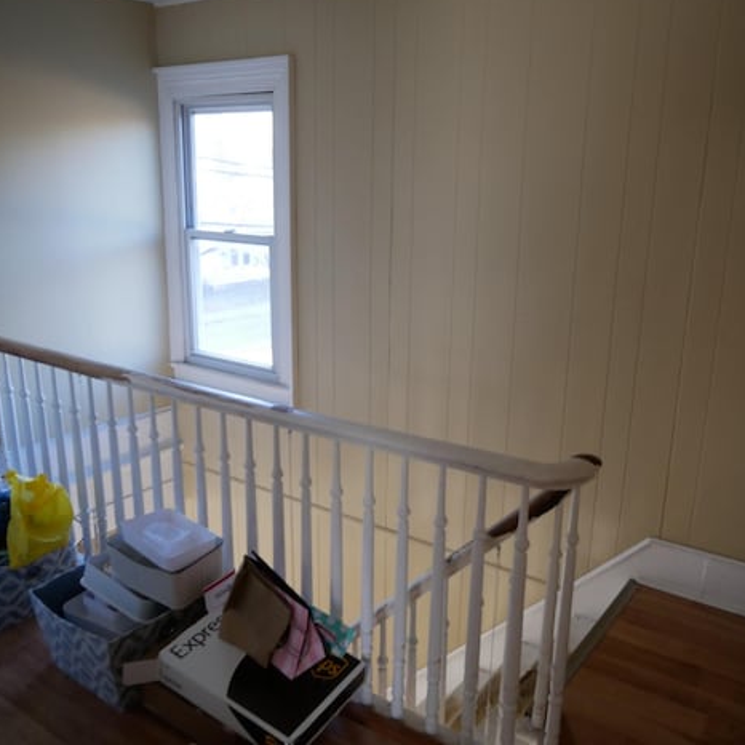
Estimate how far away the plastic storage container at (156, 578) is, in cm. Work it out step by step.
Endpoints: (108, 566), (224, 572)
Actual span ≈ 32.4 cm
Span in the image = √((224 − 108)² + (572 − 566)²) = 116 px
Focal length ≈ 670 px
Distance = focal length × actual span / span in the image = 670 × 32.4 / 116 = 187.1 cm
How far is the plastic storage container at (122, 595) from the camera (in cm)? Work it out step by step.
Endpoints: (86, 561), (153, 621)
Actual span ≈ 25.4 cm
Span in the image = √((153 − 86)² + (621 − 561)²) = 90 px
Distance = focal length × actual span / span in the image = 670 × 25.4 / 90 = 189.1 cm
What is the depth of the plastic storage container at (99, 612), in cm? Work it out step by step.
Endpoints: (69, 599), (124, 636)
Actual span ≈ 19.0 cm
Span in the image = √((124 − 69)² + (636 − 599)²) = 66 px
Distance = focal length × actual span / span in the image = 670 × 19.0 / 66 = 192.9 cm
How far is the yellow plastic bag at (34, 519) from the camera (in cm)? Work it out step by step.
Endpoints: (14, 470), (14, 568)
Actual span ≈ 31.7 cm
Span in the image = 568 − 470 = 98 px
Distance = focal length × actual span / span in the image = 670 × 31.7 / 98 = 216.7 cm
